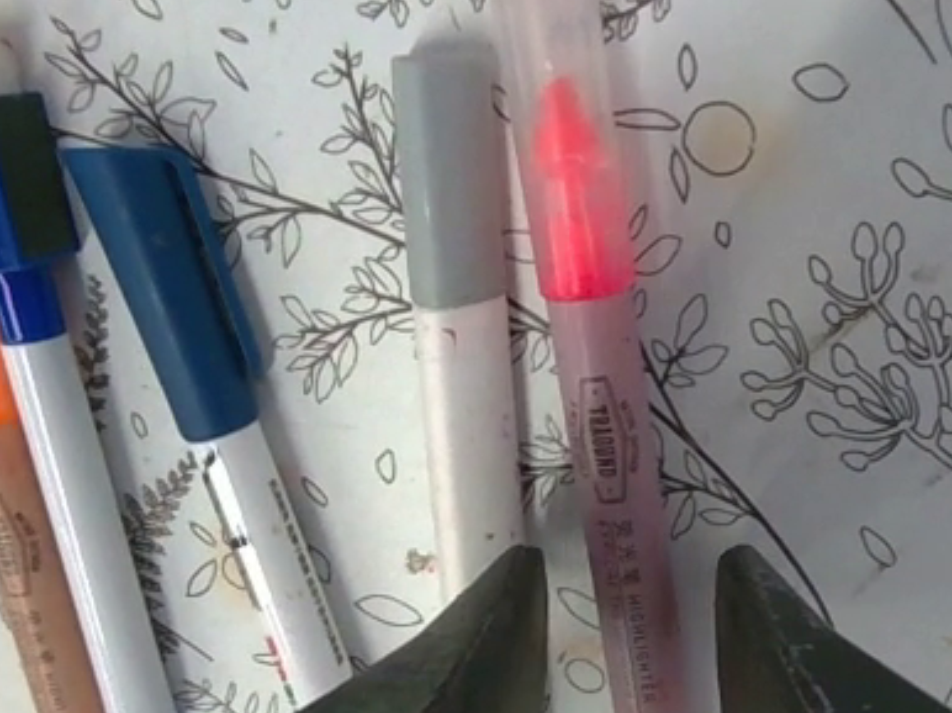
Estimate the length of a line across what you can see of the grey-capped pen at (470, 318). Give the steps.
Physical size ≈ 1.2 cm
Edges: (415, 323), (506, 315)
Size in pixels = √((506 − 415)² + (323 − 315)²) = 91 px
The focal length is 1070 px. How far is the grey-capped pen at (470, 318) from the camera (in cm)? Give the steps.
Distance from the camera = focal length × physical size / size in pixels = 1070 × 1.2 / 91 = 14.1 cm
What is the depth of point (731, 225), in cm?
13.6
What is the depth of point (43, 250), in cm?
14.5
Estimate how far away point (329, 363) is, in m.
0.152
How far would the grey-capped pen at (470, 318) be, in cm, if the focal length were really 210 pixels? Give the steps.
Distance from the camera = focal length × physical size / size in pixels = 210 × 1.2 / 91 = 2.8 cm
